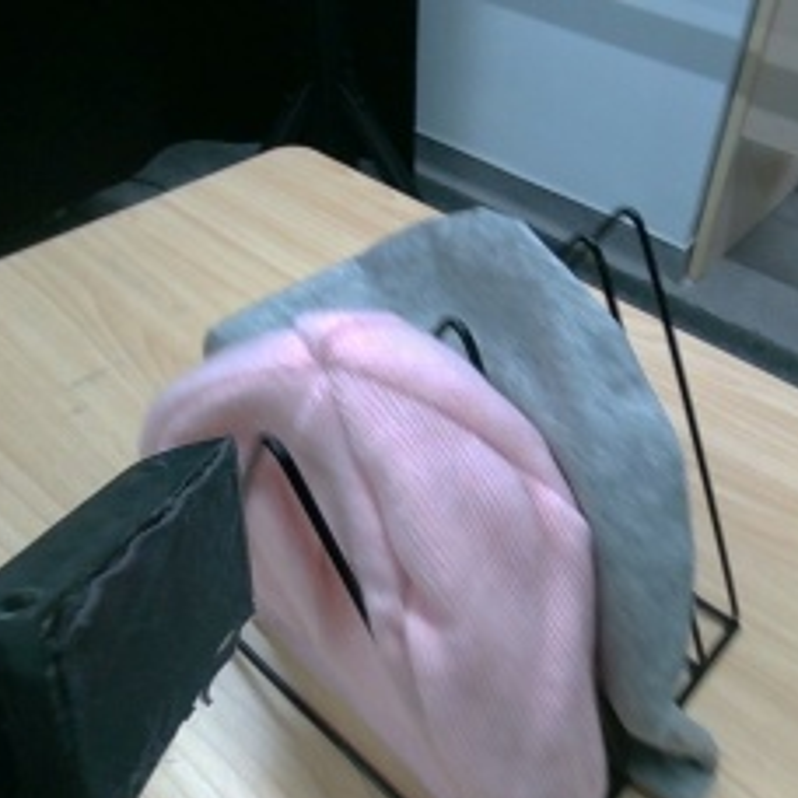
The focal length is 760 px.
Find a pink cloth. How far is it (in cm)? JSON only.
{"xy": [421, 456], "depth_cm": 18.1}
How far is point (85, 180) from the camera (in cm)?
142.7
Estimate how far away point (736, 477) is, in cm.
41.9
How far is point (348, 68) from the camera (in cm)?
149.6
